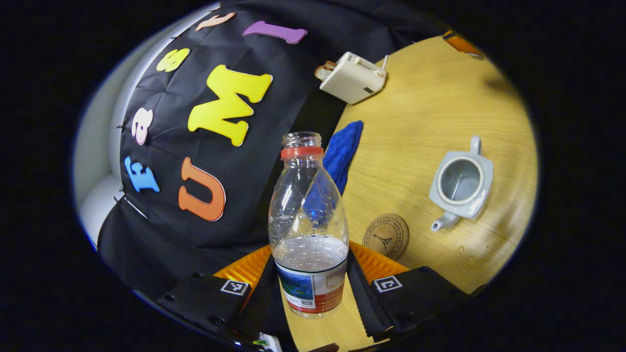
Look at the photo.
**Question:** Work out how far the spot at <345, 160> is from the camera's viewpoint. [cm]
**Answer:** 41.0 cm

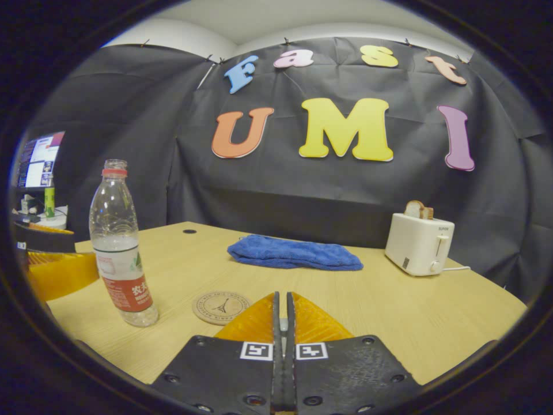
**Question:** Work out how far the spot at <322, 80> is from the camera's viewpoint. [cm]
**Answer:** 70.2 cm

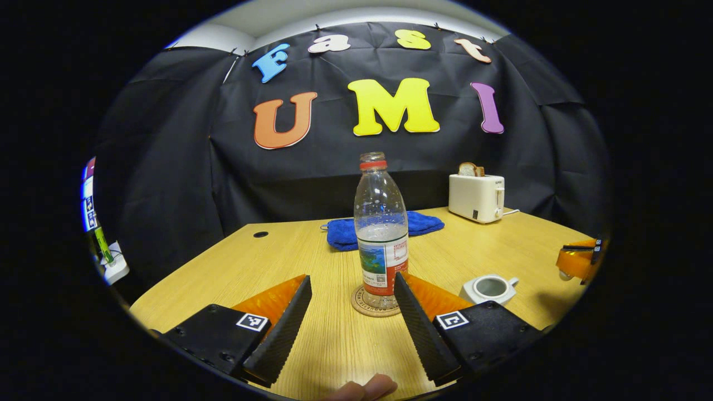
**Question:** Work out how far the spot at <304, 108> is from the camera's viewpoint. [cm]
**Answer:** 60.2 cm

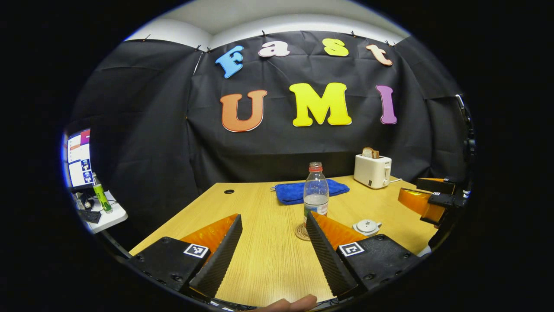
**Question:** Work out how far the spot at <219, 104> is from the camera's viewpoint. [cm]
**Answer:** 74.4 cm

